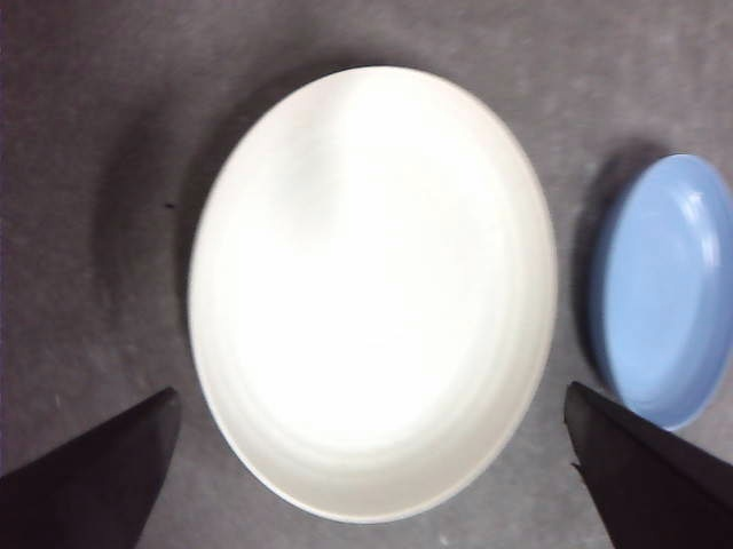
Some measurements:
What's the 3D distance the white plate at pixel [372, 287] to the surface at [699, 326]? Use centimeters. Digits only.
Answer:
31.9
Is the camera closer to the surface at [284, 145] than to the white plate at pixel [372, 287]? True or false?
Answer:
true
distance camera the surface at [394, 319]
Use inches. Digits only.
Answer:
10.4
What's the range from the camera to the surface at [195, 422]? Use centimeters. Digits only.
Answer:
21.3
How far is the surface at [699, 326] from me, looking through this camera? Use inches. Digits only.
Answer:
16.9
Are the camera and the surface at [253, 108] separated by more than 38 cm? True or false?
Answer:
false
